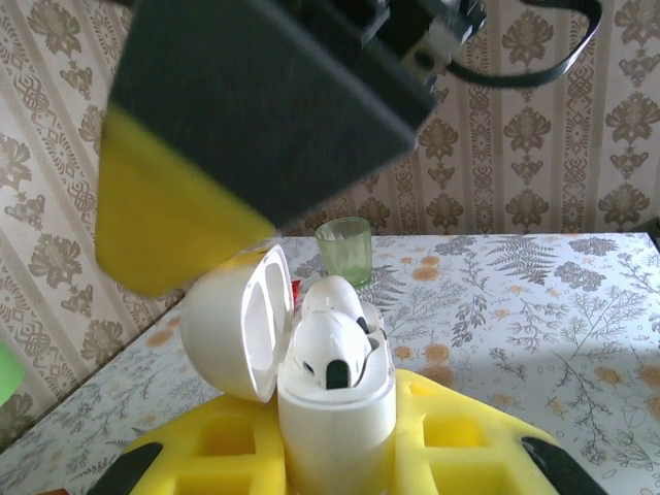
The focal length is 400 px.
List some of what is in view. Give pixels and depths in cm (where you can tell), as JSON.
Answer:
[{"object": "charging case", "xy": [335, 413], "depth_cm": 5.9}, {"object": "green glass", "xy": [344, 248]}]

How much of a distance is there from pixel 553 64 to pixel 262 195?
26.09 inches

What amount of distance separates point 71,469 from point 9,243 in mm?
269

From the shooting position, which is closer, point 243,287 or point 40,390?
point 243,287

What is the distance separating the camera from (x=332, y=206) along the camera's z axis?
84.4cm

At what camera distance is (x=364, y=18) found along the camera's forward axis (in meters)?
0.082

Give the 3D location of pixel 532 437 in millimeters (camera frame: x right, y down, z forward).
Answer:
(31, 29, 62)

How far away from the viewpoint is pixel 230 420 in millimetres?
70

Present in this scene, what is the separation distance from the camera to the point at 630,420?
33.8 centimetres

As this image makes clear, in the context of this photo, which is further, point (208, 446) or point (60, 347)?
point (60, 347)

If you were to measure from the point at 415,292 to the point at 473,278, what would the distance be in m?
0.087

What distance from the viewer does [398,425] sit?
0.216 ft

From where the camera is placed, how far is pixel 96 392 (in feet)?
1.680

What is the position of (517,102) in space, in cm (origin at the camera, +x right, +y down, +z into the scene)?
(28.8, -22.8, 62.5)

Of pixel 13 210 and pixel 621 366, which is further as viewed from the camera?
pixel 13 210

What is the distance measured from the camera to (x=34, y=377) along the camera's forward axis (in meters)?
0.496

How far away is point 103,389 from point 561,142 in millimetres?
751

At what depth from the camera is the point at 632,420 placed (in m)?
0.337
